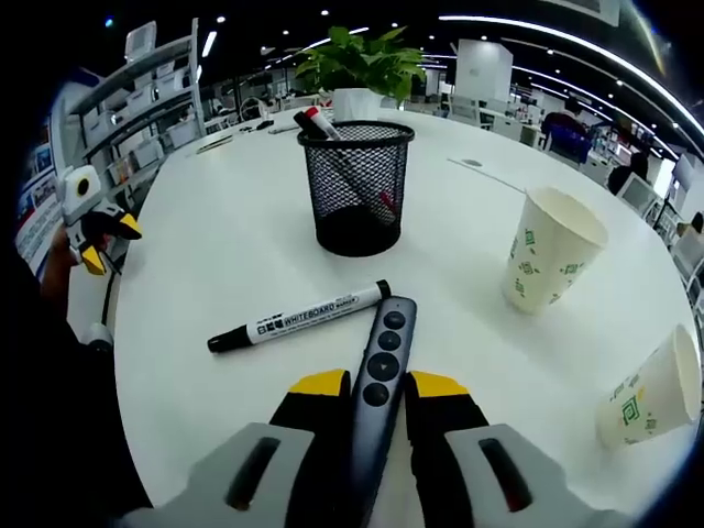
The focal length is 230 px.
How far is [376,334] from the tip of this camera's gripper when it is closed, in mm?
19

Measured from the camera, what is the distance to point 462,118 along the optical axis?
2408 millimetres

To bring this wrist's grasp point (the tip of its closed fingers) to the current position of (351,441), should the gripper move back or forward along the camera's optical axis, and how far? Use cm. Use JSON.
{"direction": "back", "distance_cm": 4.2}

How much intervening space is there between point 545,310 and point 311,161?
21.8cm

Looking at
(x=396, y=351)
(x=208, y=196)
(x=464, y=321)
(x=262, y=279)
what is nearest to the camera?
(x=396, y=351)

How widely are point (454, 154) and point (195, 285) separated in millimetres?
499

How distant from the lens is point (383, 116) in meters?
0.810

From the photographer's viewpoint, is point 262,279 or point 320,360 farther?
point 262,279

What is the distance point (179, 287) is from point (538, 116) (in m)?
5.723

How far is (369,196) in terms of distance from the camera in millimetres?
159

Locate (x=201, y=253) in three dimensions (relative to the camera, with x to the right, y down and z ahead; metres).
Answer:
(-0.183, -0.017, 0.201)

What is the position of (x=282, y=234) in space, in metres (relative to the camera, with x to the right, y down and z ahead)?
(-0.090, -0.035, 0.220)

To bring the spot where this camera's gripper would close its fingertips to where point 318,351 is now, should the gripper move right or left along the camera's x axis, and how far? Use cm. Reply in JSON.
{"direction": "left", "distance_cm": 4.4}

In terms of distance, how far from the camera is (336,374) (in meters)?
0.098

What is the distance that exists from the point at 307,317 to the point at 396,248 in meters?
0.102

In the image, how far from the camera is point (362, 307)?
15.3 cm

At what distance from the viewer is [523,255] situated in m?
0.133

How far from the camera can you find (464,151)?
0.453m

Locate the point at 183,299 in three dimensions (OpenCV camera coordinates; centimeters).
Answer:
(-17.0, 2.7, 15.7)

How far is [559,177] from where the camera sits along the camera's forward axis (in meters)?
0.424

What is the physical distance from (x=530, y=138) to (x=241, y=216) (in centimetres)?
317.6

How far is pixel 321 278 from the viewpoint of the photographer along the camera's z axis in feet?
0.586

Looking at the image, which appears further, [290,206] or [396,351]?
[290,206]

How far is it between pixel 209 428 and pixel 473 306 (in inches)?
7.87

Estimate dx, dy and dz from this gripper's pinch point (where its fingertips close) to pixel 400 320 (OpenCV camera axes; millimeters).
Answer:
(7, -24, 12)

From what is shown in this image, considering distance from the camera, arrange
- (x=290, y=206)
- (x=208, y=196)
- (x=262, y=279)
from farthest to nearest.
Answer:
(x=208, y=196) → (x=290, y=206) → (x=262, y=279)
